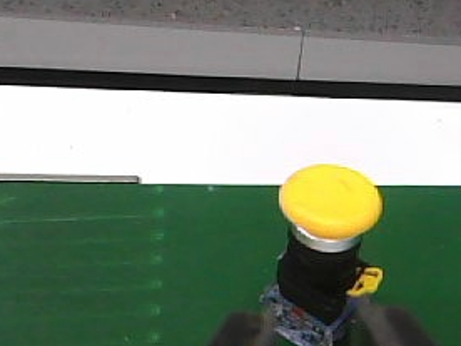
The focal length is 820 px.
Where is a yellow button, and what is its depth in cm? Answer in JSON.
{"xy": [331, 201], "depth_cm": 29.5}
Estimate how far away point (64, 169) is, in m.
0.51
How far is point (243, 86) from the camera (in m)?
0.60
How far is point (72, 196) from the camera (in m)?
0.39
